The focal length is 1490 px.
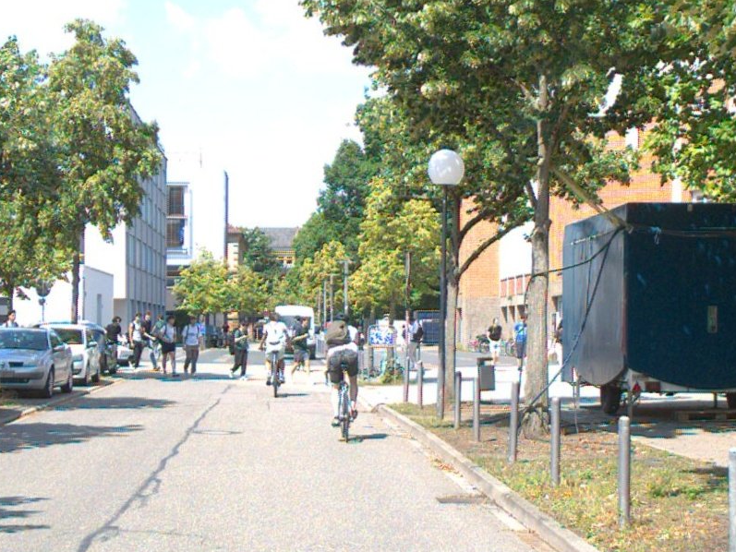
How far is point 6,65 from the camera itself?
27326 millimetres

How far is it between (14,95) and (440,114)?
9.35 m

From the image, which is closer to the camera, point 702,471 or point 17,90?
point 702,471

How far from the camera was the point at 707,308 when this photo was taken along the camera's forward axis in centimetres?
2142

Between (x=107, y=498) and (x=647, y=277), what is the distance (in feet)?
34.4

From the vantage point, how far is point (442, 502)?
13307 mm

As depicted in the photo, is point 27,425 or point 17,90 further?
point 17,90

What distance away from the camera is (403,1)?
60.1ft

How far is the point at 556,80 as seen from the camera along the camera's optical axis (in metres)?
16.8

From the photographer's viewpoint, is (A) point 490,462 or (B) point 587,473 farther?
(A) point 490,462

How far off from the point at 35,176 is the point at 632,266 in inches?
469

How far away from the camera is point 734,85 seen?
1782 cm

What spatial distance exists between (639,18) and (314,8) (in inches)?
156

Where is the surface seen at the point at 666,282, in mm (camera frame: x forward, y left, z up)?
(21412, -4253, -95)

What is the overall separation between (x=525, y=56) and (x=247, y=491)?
636 cm

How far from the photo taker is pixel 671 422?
69.3 feet

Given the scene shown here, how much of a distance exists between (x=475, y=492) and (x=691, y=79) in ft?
20.4

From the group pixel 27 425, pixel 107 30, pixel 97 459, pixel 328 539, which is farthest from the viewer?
pixel 107 30

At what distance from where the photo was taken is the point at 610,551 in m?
9.75

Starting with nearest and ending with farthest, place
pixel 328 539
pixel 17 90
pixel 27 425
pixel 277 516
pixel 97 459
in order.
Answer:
pixel 328 539, pixel 277 516, pixel 97 459, pixel 27 425, pixel 17 90

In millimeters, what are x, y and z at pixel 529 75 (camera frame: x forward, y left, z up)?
(19005, -2041, 2420)

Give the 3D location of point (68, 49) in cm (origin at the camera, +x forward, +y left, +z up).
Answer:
(4093, 821, 594)

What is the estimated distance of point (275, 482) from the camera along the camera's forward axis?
14.8 metres
